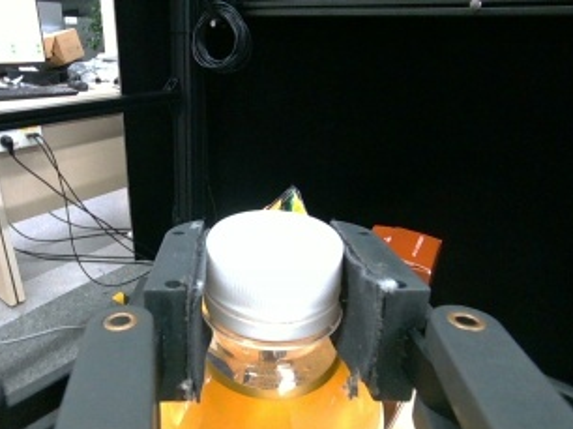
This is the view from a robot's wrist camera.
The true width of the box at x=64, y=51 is 14.1 cm.
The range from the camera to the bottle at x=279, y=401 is 7.7 cm.
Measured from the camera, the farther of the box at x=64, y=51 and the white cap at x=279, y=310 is the box.
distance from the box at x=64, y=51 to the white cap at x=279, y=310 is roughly 188.6 cm
